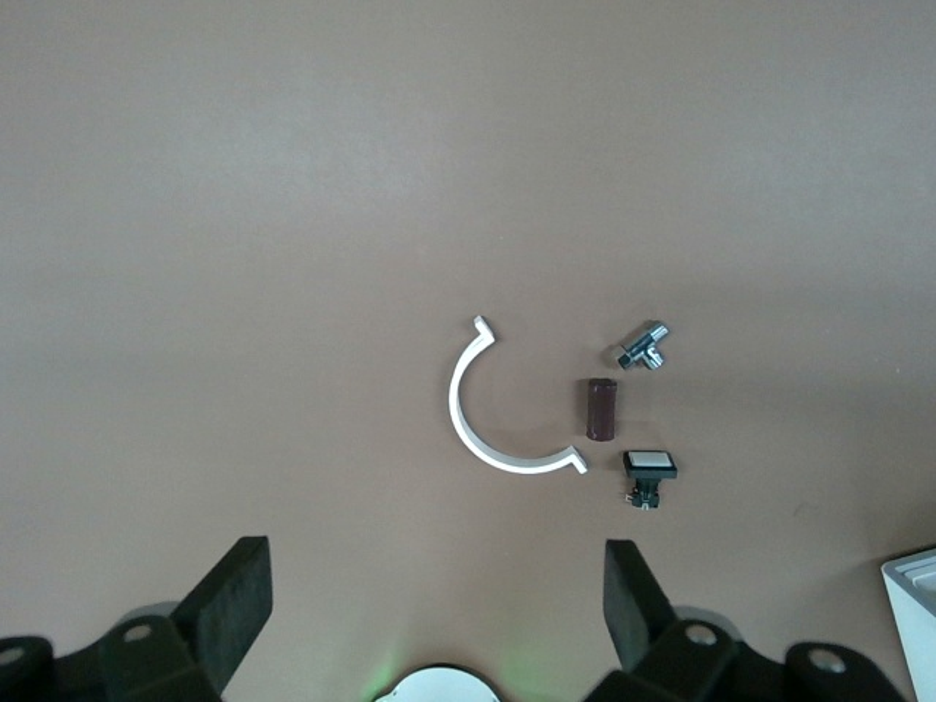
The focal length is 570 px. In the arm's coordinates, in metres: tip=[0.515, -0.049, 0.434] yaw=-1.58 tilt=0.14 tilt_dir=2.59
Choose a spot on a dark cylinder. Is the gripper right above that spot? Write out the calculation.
Dark cylinder: at (603, 388)
Spot straight below the gripper: (493, 327)
Offset right in the image ≈ 0.112 m
Offset up in the image ≈ -0.059 m
Image right, in the arm's axes = (cos(yaw), sin(yaw)) = (cos(-1.58), sin(-1.58)) = (-0.009, -1.000)
Image up, in the arm's axes = (-sin(yaw), cos(yaw)) = (1.000, -0.009)
Move = offset right × image right + offset up × image up = 0.112 × (-0.009, -1.000) + (-0.059) × (1.000, -0.009) = (-0.060, -0.111) m
Target = tip + move = (0.515, -0.049) + (-0.060, -0.111) = (0.455, -0.160) m
Distance to move = √((-0.060)² + (-0.111)²) = 0.126 m
Lined up (within 0.02 m)? 0.126 ≥ 0.02, so no
